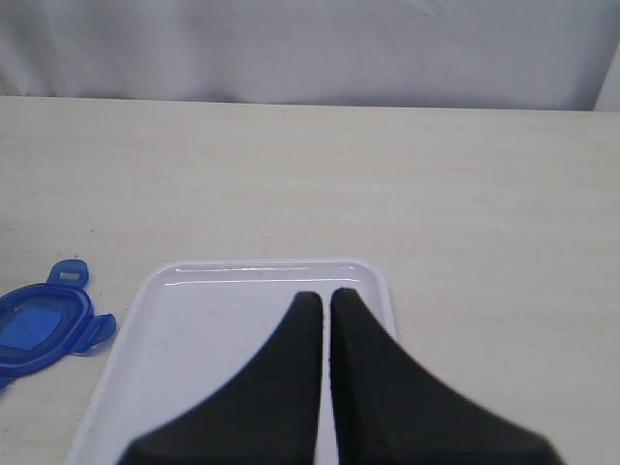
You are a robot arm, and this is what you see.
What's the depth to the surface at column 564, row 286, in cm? 39.0 cm
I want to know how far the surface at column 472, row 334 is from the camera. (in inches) 13.8 in
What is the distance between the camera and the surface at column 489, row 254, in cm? 42.2 cm
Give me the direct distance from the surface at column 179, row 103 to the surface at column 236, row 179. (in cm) 24.9 cm
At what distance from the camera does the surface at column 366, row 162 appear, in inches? 22.1 in
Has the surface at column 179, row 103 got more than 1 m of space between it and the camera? no
